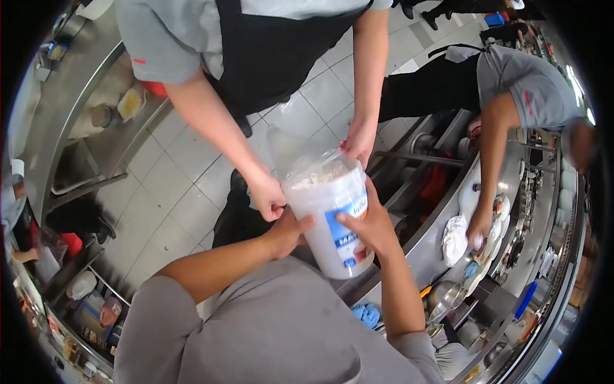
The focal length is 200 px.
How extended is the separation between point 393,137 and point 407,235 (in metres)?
0.883

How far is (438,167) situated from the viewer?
957mm

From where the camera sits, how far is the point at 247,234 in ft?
1.991

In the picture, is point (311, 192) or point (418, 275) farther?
point (418, 275)

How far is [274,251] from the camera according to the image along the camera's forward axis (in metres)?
0.375

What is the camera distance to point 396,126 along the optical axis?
1437 millimetres

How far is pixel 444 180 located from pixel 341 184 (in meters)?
1.003

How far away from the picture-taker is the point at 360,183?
0.340m

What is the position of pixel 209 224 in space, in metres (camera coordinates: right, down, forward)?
(-0.638, 0.202, 1.221)

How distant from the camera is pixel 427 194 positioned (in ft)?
3.096

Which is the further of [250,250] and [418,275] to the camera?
[418,275]

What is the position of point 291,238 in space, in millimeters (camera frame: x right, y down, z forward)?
(-23, 83, 370)

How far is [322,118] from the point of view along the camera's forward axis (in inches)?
49.67

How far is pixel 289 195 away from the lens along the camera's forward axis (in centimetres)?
36.9

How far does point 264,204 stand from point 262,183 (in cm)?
3.7

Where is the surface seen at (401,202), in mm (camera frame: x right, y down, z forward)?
(517, 39, 943)

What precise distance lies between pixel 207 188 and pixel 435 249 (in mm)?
1333

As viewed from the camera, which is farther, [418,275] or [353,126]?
[418,275]

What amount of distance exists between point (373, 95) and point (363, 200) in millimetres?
204

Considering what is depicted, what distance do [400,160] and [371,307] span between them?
3.323ft

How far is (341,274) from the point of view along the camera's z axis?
0.400 m
